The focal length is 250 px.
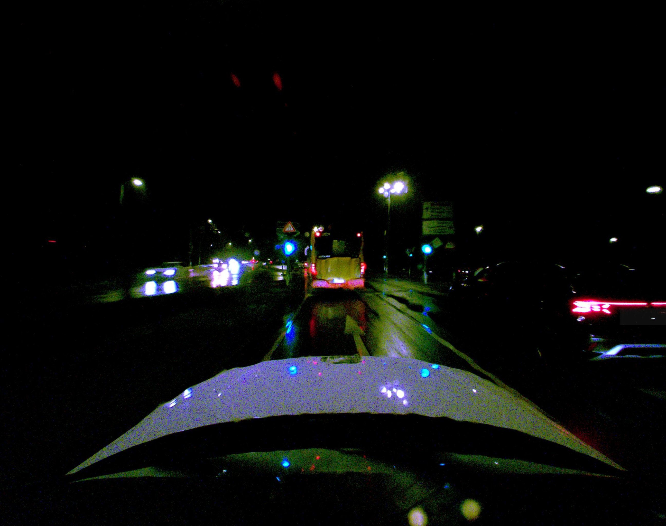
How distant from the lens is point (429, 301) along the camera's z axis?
30.4 ft

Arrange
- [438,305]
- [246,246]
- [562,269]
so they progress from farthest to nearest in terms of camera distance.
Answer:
[438,305] > [246,246] > [562,269]

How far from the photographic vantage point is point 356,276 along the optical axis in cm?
1129

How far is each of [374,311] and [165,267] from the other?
20621 millimetres

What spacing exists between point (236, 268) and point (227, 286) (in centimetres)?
676

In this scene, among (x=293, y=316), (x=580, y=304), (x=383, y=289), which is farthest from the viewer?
(x=383, y=289)

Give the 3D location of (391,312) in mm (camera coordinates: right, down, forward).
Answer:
(1608, 1503, 7391)

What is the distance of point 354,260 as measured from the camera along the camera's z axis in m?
11.2

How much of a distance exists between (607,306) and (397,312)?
4.63 metres

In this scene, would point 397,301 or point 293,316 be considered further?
point 397,301

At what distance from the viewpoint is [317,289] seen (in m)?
11.1

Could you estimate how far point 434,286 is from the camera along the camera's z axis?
47.0 feet

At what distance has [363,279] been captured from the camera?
11341 millimetres

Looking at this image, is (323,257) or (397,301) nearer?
(397,301)

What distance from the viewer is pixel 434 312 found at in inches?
291

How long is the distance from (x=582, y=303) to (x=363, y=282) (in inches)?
331

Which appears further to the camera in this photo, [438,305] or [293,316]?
[438,305]

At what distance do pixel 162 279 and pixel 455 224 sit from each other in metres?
22.9

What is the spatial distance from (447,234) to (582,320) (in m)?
15.0

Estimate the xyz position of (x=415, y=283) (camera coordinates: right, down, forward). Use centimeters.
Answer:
(547, 150, 1742)

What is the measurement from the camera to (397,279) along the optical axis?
833 inches

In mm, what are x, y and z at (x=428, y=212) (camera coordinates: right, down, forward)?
(6351, -3367, 17455)

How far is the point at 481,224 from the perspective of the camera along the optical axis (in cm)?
1642
